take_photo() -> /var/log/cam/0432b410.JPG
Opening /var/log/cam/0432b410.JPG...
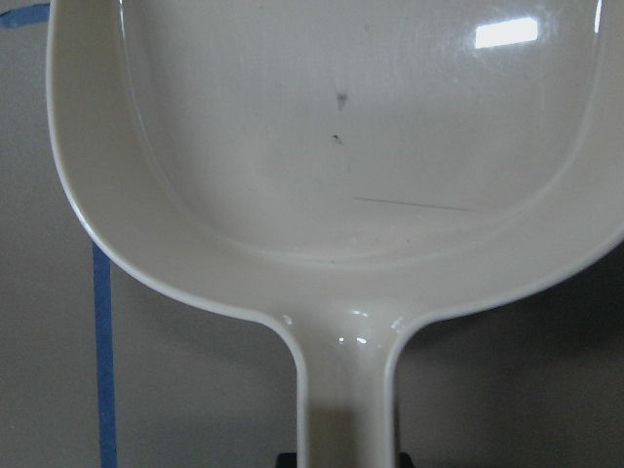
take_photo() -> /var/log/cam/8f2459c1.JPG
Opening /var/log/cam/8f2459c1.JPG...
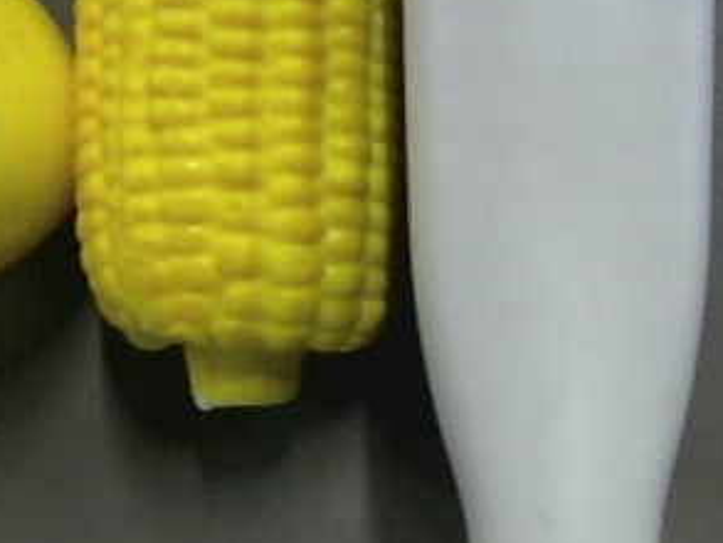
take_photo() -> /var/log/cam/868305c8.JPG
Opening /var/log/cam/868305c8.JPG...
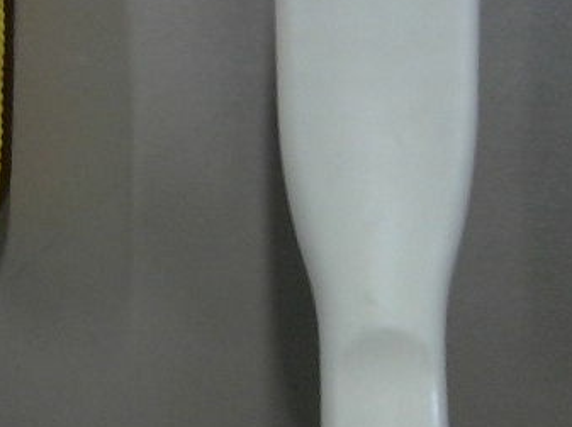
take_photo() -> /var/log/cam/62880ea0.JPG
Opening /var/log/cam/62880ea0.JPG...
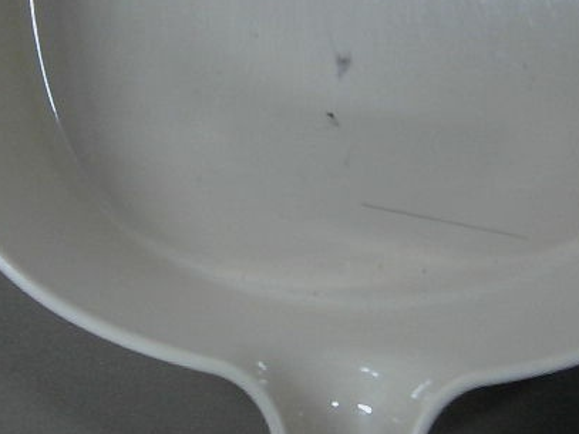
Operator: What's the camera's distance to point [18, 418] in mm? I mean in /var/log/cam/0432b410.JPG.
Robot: 251 mm
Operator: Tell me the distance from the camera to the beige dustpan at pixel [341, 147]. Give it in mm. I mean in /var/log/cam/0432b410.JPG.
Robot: 197 mm
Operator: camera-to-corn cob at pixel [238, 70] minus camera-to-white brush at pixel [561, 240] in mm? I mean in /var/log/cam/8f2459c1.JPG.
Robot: 32 mm
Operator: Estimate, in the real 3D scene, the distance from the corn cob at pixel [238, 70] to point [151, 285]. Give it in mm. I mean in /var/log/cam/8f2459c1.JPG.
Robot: 33 mm
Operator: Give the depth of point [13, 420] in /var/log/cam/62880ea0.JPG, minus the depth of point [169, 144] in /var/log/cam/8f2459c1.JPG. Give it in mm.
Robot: 33 mm
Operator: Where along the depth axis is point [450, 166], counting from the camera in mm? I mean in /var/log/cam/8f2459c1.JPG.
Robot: 136 mm
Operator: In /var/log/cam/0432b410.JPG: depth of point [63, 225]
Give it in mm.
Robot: 240 mm
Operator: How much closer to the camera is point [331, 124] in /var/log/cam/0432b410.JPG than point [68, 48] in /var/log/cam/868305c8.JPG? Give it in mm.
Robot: 75 mm
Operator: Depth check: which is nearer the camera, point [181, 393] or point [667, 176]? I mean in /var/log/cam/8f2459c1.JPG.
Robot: Point [667, 176]
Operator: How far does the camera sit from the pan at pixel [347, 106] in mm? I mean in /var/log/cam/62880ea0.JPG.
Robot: 199 mm
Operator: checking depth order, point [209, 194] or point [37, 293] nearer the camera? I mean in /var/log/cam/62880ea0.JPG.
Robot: Point [37, 293]
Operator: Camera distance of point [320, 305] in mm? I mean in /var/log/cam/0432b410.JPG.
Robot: 158 mm
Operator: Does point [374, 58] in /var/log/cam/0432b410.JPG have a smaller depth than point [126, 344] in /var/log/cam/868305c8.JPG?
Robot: Yes
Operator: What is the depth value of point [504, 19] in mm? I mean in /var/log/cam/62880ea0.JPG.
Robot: 199 mm
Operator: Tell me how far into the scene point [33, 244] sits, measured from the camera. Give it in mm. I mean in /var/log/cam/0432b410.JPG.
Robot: 245 mm
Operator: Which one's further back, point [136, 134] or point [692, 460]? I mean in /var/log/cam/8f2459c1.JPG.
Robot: Point [692, 460]
